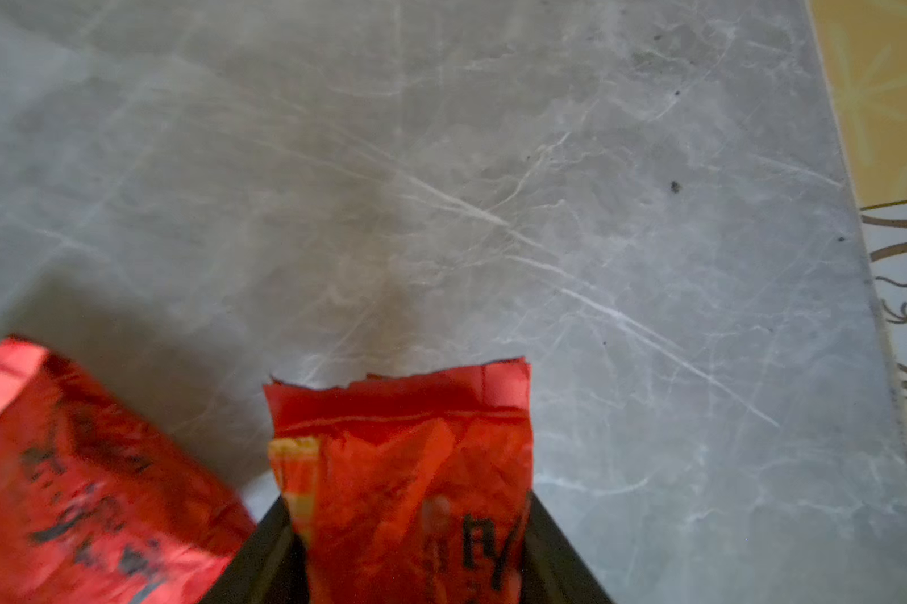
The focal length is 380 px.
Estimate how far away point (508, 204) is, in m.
0.142
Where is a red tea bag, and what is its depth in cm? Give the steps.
Pixel: (403, 461)
Endpoints: (285, 500), (531, 485)
Size in pixels = sqrt((531 - 285)**2 + (500 - 485)**2) = 246 px
True size ~ 4.5 cm
Depth = focal length * true size / size in pixels = 380 * 4.5 / 246 = 7.0 cm
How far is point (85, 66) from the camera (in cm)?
11.8
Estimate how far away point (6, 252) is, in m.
0.116
